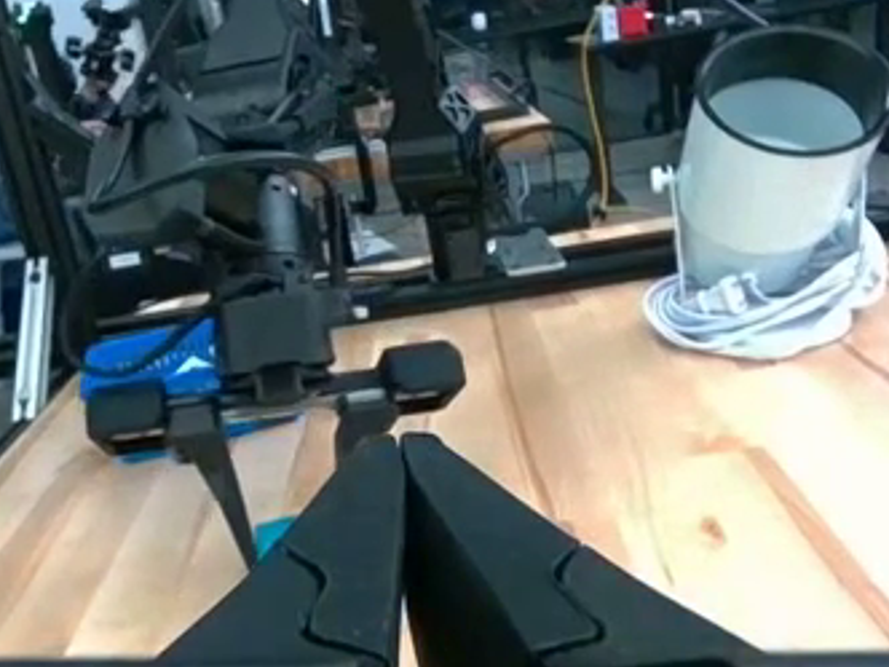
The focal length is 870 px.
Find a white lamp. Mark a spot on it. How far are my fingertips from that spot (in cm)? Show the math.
Where the fingertips would meet: at (420, 482), depth ≈ 10.9 cm
White lamp: at (780, 247), depth ≈ 55.0 cm
Forward = object depth − fingertip depth = 55.0 − 10.9 = 44.1 cm
Right of the fingertips ≈ 27.2 cm
Down from the fingertips ≈ -7.3 cm
Total distance = √(forward² + right² + down²) = √(44.1² + 27.2² + (-7.3)²) = 52.3 cm
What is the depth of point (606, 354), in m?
0.611
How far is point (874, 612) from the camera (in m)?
0.337
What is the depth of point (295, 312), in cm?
40.4
